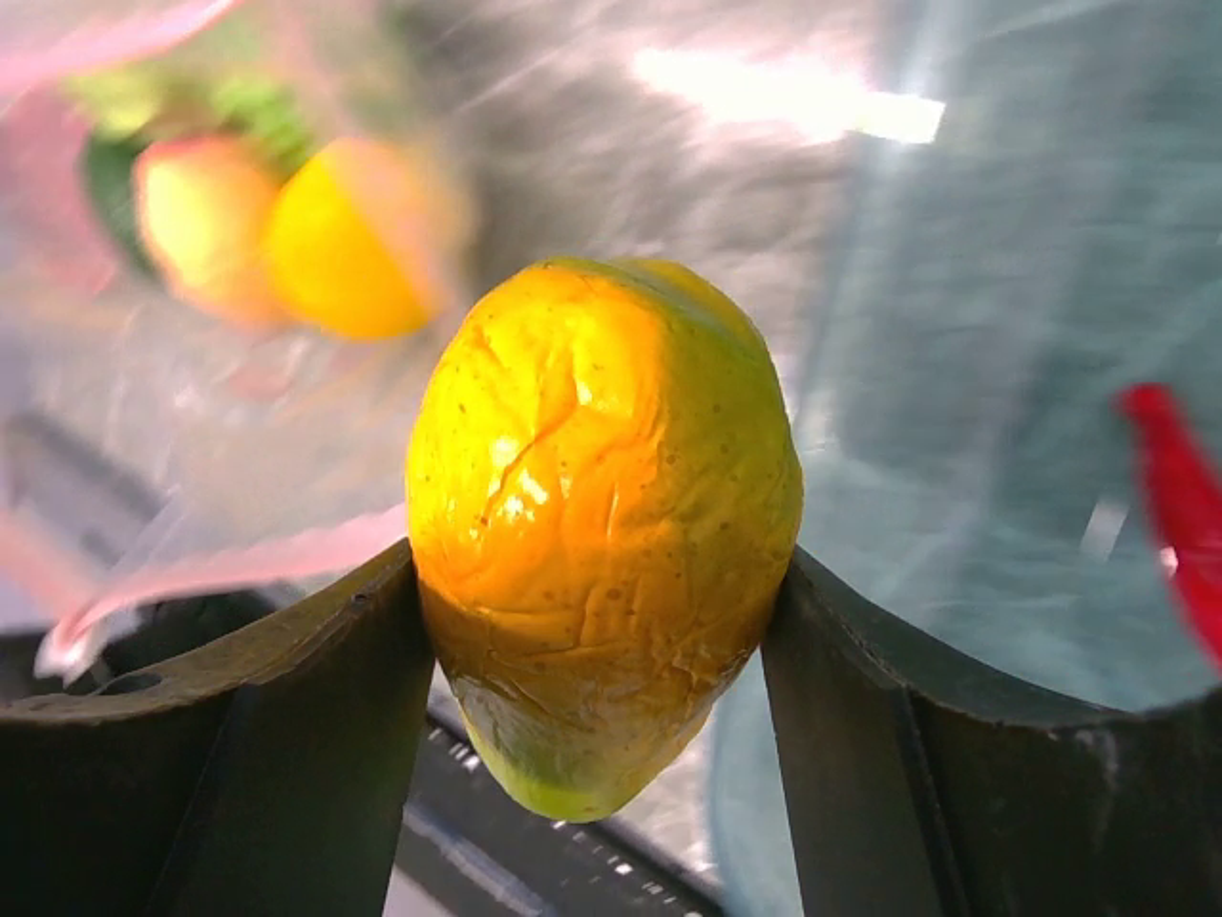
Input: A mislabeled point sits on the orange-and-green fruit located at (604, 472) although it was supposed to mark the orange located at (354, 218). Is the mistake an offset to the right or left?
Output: right
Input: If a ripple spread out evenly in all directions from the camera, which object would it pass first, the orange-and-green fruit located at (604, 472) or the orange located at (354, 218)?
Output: the orange-and-green fruit
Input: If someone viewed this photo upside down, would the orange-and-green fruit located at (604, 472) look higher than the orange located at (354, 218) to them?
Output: yes
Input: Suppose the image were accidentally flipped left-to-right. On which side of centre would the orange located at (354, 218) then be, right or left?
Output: right
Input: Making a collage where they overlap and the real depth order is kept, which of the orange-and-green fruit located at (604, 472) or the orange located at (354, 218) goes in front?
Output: the orange-and-green fruit
